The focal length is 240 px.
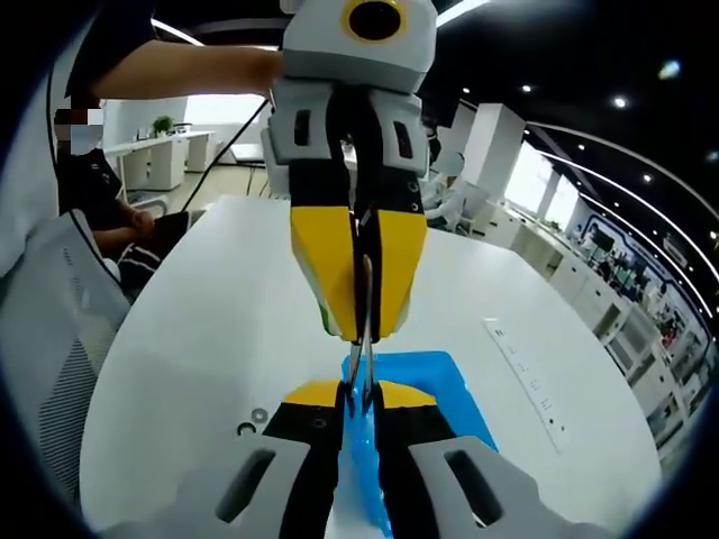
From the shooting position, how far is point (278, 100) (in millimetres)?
87

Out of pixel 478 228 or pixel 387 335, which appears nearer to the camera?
pixel 387 335

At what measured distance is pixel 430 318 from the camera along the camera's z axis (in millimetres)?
375

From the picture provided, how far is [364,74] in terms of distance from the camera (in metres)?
0.09

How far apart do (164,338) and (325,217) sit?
26.3 centimetres

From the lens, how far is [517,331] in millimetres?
406

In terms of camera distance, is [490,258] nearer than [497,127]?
Yes

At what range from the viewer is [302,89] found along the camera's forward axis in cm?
9.1

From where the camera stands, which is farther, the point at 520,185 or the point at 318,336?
the point at 520,185

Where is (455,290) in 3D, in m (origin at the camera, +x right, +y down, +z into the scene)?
(0.199, 0.032, 0.474)

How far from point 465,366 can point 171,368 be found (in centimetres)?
37.2

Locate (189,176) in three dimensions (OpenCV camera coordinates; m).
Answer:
(-2.762, -1.576, 2.834)

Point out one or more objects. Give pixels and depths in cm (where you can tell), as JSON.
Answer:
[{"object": "container", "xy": [449, 393], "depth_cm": 22.0}, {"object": "washers", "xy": [258, 416], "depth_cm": 17.7}, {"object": "thin metal tweezers", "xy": [354, 361]}]

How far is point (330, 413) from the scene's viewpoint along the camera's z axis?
7.5 centimetres

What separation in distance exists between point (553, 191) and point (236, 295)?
21.429 ft

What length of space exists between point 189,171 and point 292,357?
4.36 meters

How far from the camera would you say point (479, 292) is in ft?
1.63

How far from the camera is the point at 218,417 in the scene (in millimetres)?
159
